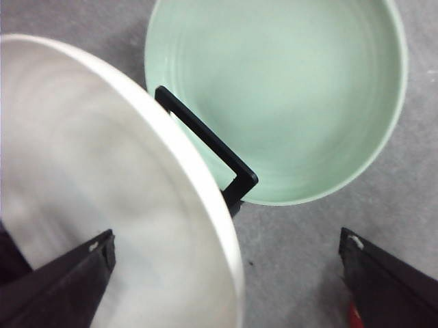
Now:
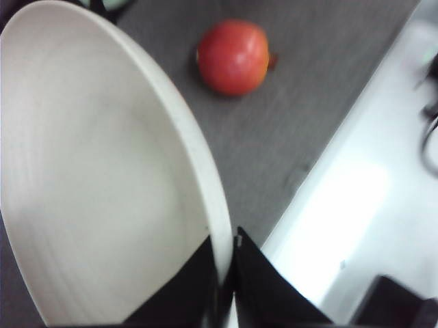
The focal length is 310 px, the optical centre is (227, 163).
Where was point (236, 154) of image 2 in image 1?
out of view
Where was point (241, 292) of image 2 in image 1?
on the gripper
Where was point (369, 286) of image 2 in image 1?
out of view
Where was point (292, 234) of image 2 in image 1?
out of view
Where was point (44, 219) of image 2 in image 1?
out of view
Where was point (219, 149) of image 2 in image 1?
out of view
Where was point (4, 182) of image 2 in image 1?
out of view
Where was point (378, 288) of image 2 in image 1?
out of view
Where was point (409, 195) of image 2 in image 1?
out of view
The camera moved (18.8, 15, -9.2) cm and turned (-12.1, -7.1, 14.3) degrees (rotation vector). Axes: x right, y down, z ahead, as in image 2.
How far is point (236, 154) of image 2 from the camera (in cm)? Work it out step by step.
Same point in image 1: out of view, so can't triangulate
Depth: about 37.1 cm
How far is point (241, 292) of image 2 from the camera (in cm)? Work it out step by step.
Same point in image 1: it moves with the camera, so can't triangulate
Depth: about 9.2 cm
